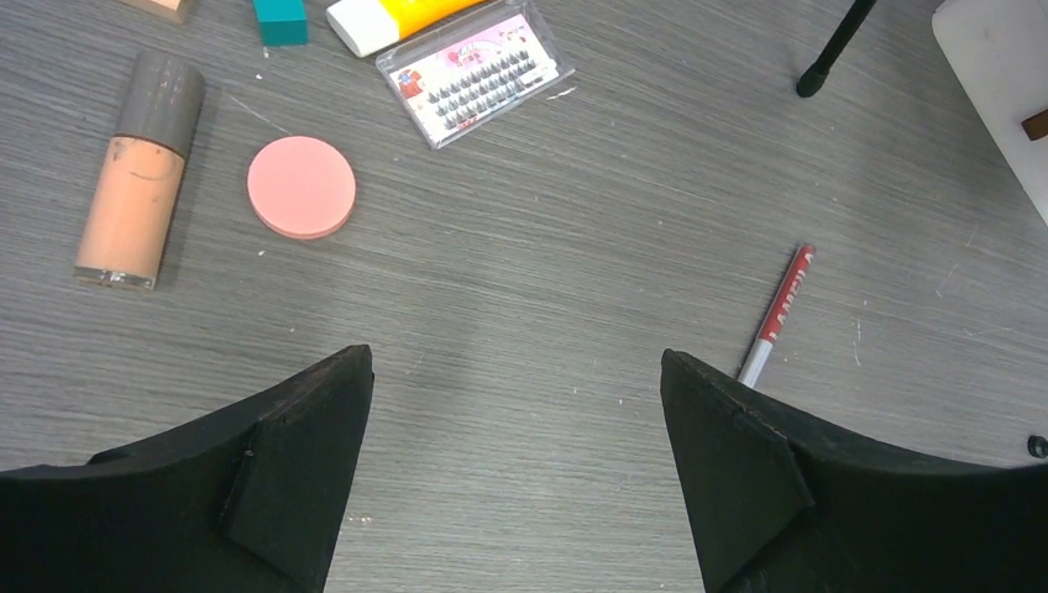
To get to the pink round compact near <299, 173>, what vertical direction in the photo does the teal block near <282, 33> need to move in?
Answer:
down
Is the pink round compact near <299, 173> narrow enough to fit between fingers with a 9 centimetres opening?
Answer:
yes
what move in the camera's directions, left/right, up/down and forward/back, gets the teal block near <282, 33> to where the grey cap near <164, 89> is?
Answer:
4.2 centimetres to the left; 4.5 centimetres down; 3.6 centimetres back
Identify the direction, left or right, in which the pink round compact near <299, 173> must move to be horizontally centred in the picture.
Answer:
right
